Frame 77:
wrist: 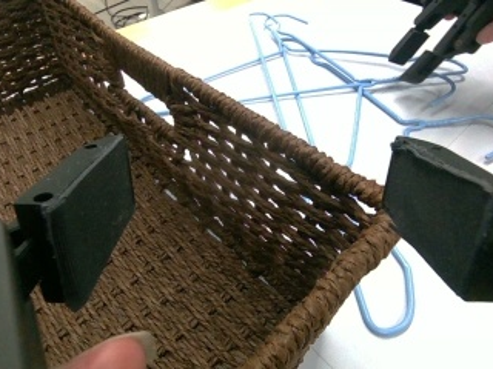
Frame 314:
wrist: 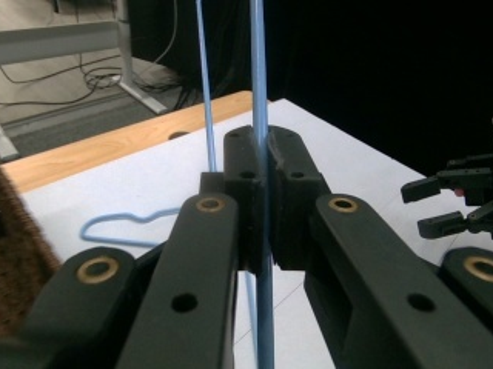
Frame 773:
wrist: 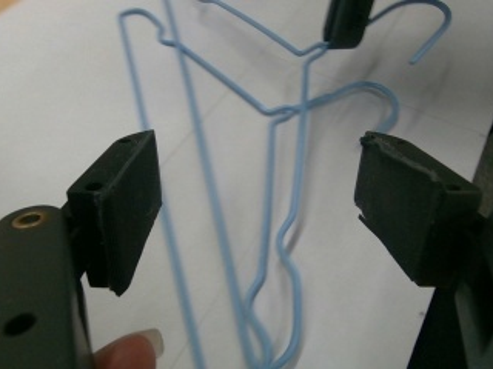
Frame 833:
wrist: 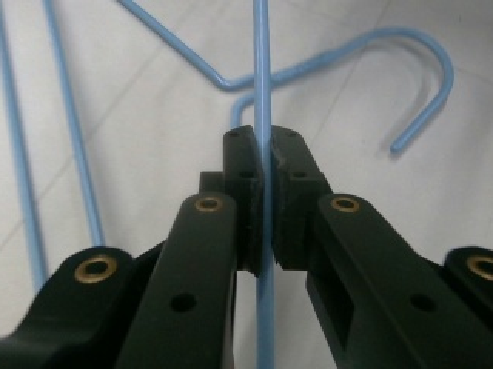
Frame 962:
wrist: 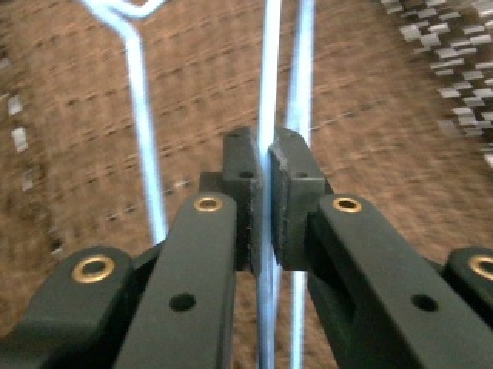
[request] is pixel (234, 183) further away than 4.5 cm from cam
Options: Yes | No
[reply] Yes
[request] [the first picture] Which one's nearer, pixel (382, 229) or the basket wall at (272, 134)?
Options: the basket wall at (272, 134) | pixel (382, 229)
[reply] pixel (382, 229)
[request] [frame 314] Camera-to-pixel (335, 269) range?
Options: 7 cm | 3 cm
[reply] 7 cm
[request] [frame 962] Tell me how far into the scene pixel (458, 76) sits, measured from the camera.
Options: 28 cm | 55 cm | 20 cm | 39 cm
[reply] 20 cm
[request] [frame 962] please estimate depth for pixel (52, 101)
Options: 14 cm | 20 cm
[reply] 20 cm
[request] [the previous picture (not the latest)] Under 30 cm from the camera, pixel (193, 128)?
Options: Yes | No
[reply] Yes
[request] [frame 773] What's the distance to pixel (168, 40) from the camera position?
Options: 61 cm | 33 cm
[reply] 33 cm
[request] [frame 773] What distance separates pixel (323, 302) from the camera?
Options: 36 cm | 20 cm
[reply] 20 cm
